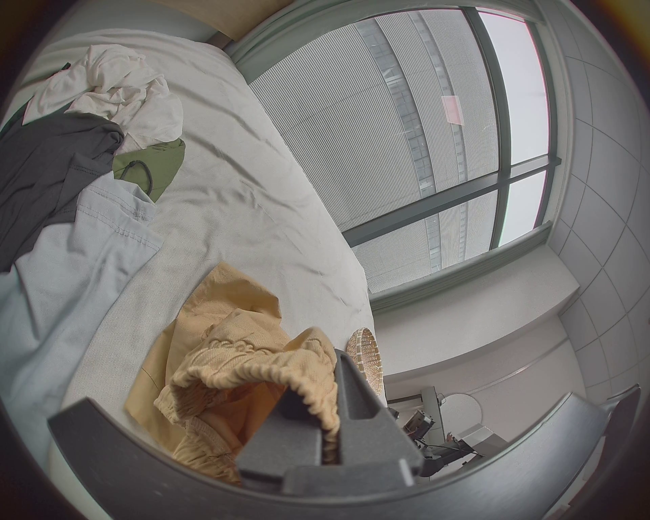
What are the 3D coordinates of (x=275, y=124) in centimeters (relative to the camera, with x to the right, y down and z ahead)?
(-32.5, -88.8, 93.5)

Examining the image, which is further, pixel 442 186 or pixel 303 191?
pixel 442 186

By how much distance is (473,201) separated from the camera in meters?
1.23

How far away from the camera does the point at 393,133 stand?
3.288ft

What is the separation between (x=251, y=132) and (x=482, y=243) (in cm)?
230.5

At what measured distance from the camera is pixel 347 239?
1.52 meters

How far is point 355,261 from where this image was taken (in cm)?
147.4

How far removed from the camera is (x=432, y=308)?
1.83 metres

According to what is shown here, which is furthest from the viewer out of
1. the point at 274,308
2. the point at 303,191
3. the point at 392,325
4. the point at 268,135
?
the point at 392,325

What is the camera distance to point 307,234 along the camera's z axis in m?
0.69

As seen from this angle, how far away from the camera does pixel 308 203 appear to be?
0.87m

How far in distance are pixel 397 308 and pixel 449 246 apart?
959 mm

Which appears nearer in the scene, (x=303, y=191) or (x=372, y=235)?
(x=303, y=191)

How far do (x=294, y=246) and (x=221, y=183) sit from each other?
0.930ft

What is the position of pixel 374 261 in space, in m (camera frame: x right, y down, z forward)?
(0.490, 0.003, 1.702)

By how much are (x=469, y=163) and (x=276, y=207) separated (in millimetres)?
1612

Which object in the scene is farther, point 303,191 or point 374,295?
point 374,295

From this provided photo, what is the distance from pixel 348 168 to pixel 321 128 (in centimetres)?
34.3

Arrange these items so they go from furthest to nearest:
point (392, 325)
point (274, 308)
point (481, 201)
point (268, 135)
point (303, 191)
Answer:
point (392, 325) > point (481, 201) > point (303, 191) > point (268, 135) > point (274, 308)

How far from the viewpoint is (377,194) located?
1.34 m

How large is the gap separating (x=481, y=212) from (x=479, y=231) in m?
0.24

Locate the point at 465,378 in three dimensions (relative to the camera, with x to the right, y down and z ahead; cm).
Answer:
(184.4, 155.5, 163.2)

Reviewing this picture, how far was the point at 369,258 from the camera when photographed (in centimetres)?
167.5
